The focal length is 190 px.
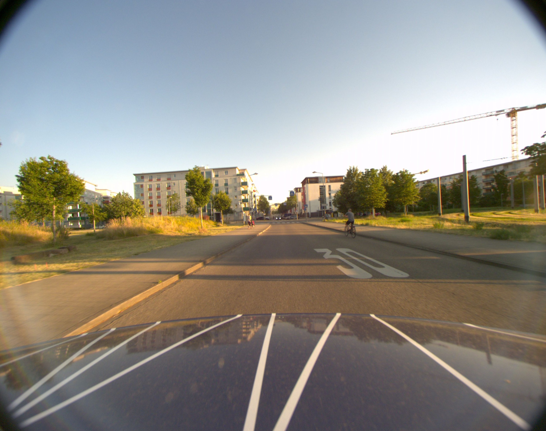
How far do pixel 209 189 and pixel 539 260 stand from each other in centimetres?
1680

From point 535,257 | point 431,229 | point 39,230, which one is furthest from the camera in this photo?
point 39,230

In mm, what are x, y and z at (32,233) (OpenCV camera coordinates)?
(-19123, 1292, 15179)

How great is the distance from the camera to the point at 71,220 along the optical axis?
6762 cm

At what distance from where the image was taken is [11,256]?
32.3ft

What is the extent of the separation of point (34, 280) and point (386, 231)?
55.5 feet

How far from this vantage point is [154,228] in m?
15.8

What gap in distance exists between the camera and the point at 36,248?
13343mm

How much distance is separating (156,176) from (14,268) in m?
69.3

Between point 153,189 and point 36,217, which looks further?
point 153,189

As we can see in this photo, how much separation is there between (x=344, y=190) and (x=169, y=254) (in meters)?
37.3

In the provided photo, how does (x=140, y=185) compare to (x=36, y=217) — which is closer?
(x=36, y=217)

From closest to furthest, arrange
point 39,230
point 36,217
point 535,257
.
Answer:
1. point 535,257
2. point 39,230
3. point 36,217

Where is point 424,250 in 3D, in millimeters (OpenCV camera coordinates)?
(5899, 1299, 7532)

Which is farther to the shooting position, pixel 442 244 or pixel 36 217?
pixel 36 217

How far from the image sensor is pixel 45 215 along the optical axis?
92.4ft

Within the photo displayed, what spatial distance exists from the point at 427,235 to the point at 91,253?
17660mm

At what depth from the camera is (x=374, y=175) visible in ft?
96.1

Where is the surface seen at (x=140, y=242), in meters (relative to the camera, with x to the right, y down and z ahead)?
(-8.68, 1.61, 12.44)

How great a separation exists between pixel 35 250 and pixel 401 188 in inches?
1747

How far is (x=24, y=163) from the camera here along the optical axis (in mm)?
11565

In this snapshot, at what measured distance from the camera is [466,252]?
678cm

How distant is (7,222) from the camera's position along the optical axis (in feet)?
52.0
